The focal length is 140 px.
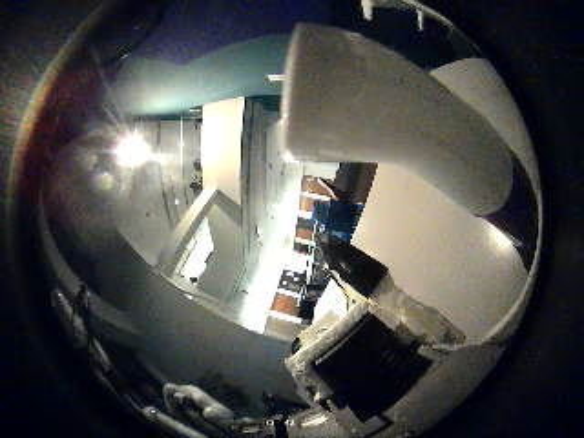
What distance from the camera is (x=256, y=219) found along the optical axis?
492.0cm

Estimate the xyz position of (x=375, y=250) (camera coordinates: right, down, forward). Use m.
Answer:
(0.288, 0.122, 0.425)

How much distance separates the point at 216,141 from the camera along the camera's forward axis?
3369 millimetres

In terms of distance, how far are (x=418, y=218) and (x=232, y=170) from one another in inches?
158.24

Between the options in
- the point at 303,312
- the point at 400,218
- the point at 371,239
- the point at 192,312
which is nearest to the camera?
the point at 400,218

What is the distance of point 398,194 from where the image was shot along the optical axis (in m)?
0.334

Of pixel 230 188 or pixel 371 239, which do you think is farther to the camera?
pixel 230 188

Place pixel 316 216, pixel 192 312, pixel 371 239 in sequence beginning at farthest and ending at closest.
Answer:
1. pixel 316 216
2. pixel 192 312
3. pixel 371 239

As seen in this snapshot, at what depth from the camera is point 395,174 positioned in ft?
1.200

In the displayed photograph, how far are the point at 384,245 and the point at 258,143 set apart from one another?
455.5cm

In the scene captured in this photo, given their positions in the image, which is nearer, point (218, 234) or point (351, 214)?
point (351, 214)

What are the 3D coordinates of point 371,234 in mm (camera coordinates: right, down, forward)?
(308, 73, 488)

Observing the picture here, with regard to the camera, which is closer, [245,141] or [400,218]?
[400,218]

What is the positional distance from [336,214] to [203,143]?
429.0cm

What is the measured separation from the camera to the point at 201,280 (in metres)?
3.868

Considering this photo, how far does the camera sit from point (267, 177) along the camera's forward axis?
507.2cm

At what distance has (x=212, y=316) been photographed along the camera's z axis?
68.67 inches

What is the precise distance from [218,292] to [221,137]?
15.188ft

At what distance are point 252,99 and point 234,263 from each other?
16.751 feet

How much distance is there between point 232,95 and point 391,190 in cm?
393.4

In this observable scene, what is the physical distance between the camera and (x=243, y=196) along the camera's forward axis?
3.908 meters

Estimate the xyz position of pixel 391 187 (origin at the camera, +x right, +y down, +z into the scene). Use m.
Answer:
(0.324, -0.093, 0.384)

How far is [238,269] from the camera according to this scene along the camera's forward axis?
4195 mm
